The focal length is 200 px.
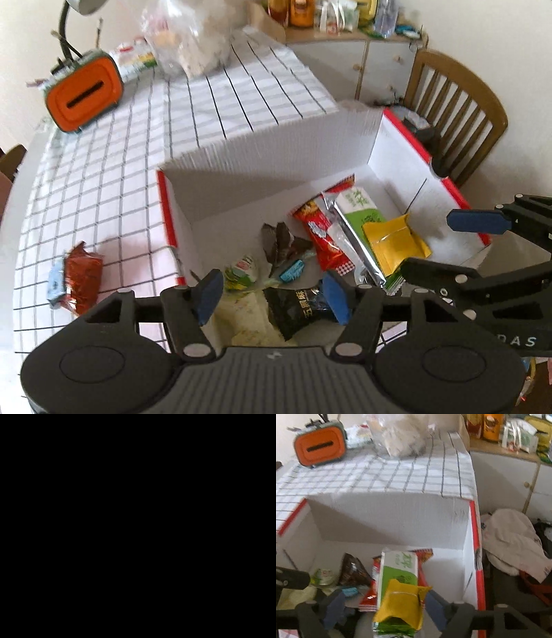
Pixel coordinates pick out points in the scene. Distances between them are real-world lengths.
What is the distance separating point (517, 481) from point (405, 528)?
0.61m

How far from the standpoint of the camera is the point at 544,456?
65.8cm

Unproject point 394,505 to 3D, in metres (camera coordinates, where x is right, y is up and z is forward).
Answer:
(-0.030, 0.032, 0.308)

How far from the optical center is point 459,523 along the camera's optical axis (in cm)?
30.9

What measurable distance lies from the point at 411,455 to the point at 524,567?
0.56m

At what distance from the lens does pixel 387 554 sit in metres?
0.26

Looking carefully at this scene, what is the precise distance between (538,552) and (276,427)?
5.220ft

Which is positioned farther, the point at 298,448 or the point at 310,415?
the point at 310,415

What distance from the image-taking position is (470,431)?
746 millimetres

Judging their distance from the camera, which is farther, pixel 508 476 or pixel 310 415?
pixel 310 415

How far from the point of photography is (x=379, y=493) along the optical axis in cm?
30.0

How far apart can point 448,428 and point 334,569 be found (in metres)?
0.89

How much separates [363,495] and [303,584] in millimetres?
184

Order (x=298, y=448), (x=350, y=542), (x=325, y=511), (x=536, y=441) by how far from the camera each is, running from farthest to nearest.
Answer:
(x=536, y=441)
(x=298, y=448)
(x=350, y=542)
(x=325, y=511)

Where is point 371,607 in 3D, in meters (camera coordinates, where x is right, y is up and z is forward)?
(-0.055, -0.109, 0.247)

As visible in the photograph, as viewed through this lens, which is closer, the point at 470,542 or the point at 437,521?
the point at 470,542

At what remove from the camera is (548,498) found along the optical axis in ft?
2.37

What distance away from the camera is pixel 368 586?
0.949 ft

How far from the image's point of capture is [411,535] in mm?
340

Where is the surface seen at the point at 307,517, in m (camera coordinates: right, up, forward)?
(-0.187, 0.019, 0.317)

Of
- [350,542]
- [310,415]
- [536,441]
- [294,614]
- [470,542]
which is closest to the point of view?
[294,614]

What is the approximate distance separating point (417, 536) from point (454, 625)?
0.27 metres

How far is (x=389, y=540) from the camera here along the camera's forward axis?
0.35 meters
